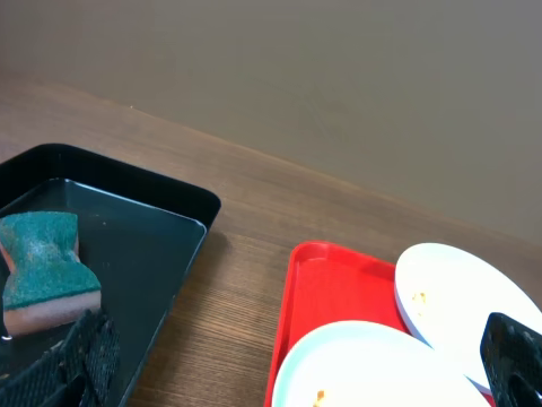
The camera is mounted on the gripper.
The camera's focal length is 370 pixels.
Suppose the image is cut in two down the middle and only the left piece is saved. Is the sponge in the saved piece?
yes

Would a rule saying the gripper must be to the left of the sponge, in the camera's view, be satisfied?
no

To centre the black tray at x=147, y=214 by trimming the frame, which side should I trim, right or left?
right

